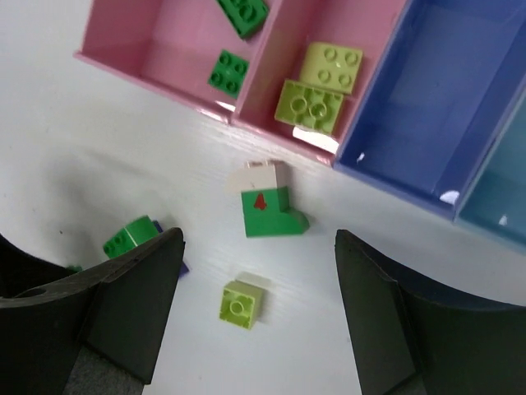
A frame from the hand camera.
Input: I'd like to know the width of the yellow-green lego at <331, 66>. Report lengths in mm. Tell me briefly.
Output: The estimated width of the yellow-green lego at <331, 66> is 43mm.
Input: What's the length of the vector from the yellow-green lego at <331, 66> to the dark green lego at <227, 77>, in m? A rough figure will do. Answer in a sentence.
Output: The segment joining the yellow-green lego at <331, 66> and the dark green lego at <227, 77> has a length of 0.09m.
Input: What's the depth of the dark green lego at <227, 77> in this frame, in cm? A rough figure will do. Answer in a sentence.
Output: The dark green lego at <227, 77> appears at a camera distance of 27cm.
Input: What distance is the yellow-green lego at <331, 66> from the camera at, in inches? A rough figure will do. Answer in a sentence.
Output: Measured from the camera, the yellow-green lego at <331, 66> is 10in away.
